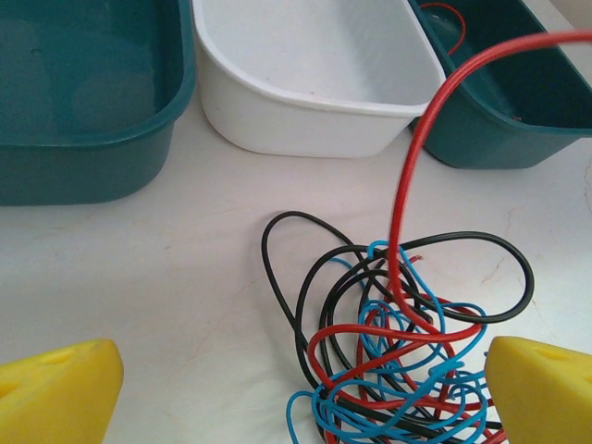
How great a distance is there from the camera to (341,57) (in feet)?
1.054

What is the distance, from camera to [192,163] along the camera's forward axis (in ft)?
0.723

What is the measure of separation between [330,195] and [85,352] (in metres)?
0.183

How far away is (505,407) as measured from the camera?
3.40 inches

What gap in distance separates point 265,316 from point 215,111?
0.400 ft

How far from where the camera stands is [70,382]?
0.076 metres

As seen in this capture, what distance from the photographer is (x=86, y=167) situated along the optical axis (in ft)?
0.492

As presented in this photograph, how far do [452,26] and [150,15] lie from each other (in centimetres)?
33.4

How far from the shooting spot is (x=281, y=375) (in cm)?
17.8

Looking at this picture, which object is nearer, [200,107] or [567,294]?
[200,107]

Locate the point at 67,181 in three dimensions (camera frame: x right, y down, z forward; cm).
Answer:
(-10.0, -1.7, 15.7)

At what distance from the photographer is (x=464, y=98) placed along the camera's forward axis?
0.246 metres

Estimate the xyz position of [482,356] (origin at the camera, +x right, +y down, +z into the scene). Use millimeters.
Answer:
(115, 83, 222)

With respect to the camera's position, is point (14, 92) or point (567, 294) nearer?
point (14, 92)

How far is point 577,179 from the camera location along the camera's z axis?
0.359 m

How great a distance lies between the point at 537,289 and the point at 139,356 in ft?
0.885

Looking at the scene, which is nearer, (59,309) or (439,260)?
(59,309)

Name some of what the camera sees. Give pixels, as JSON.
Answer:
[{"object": "red wire", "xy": [463, 29]}]
